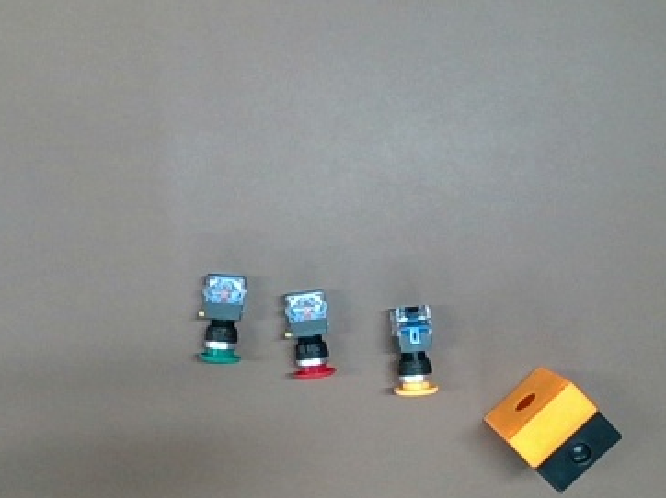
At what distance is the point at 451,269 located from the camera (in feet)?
2.148

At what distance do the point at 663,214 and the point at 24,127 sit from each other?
0.576 m

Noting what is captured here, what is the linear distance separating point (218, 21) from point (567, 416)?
0.448 metres

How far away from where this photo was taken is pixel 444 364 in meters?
0.657

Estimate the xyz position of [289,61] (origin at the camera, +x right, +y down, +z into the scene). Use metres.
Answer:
(-0.039, -0.163, 0.637)

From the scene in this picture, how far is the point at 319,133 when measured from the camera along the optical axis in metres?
0.642

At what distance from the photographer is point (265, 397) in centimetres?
64.6

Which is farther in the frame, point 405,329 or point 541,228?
point 541,228

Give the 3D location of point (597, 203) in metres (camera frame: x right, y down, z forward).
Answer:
(0.235, -0.040, 0.663)

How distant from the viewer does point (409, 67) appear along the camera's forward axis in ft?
2.117

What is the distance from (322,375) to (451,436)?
0.460 feet

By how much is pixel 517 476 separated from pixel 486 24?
411 mm

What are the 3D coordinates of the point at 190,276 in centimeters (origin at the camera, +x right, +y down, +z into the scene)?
(-12.9, 2.5, 63.8)

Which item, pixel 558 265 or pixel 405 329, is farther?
pixel 558 265

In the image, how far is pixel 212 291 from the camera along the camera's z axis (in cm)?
61.4

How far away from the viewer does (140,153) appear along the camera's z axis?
2.066 feet

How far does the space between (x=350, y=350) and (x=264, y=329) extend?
81mm

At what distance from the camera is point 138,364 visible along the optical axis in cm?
63.6

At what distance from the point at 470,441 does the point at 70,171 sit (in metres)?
0.440

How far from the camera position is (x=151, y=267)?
0.635m
